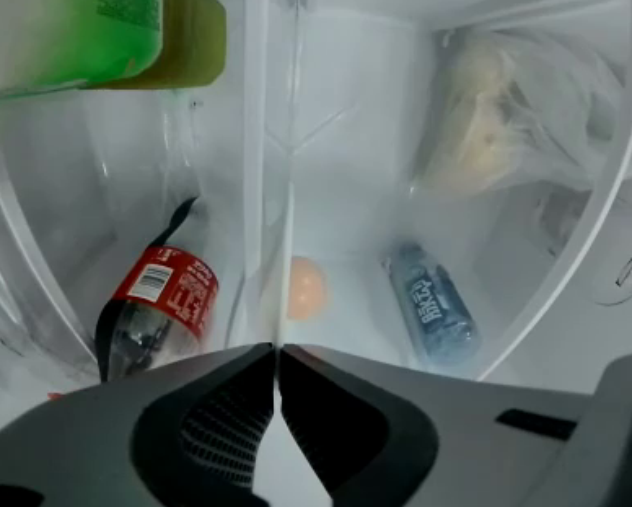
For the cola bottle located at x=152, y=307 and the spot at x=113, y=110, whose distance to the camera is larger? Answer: spot at x=113, y=110
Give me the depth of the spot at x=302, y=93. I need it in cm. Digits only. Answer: 29.2
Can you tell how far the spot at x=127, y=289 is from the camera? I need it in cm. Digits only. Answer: 19.2
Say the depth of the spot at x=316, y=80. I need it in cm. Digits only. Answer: 28.2
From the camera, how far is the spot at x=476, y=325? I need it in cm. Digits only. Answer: 29.1
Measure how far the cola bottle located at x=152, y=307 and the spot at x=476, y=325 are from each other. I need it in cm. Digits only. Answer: 36.5
